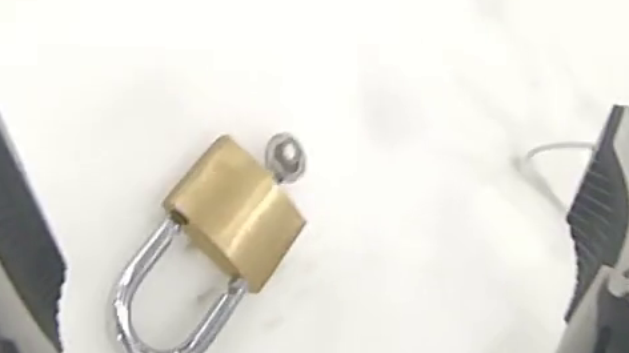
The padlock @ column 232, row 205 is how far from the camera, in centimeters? about 21 cm
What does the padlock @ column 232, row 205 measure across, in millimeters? about 44 mm
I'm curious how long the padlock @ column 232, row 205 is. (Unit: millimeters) about 98 mm
